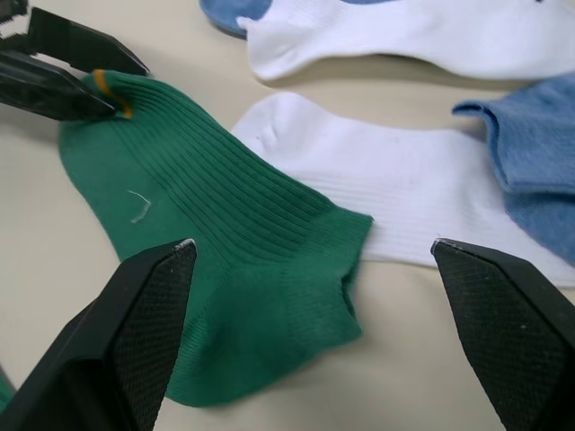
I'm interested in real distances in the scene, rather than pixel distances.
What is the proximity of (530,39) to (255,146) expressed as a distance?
0.16 metres

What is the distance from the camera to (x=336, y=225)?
145mm

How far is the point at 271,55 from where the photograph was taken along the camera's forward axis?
0.21 meters

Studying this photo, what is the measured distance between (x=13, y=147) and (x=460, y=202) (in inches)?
9.64

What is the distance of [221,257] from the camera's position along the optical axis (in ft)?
0.47

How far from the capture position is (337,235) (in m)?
0.14

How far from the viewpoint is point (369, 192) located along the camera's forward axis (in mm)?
156

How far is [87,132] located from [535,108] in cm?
23.1

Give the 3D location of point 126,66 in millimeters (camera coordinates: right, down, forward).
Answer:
(-103, -95, 221)

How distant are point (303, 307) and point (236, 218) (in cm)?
4.9

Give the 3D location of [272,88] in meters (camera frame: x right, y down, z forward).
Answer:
(-0.009, -0.076, 0.210)

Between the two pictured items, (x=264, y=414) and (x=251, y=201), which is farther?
(x=251, y=201)

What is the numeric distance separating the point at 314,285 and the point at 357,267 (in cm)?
2.3

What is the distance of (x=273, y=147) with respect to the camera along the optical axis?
17.3cm

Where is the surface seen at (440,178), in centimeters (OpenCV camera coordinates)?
(6.8, -1.7, 15.6)

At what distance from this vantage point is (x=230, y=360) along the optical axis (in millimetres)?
119

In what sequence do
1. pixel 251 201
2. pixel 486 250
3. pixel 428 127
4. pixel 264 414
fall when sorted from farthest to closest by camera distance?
pixel 428 127 > pixel 251 201 > pixel 264 414 > pixel 486 250

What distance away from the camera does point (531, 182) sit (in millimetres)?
134

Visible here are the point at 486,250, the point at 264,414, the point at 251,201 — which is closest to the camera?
the point at 486,250

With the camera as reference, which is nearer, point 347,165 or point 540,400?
point 540,400

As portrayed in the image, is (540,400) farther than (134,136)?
No

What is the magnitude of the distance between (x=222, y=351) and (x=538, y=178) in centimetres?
13.5

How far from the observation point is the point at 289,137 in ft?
0.58
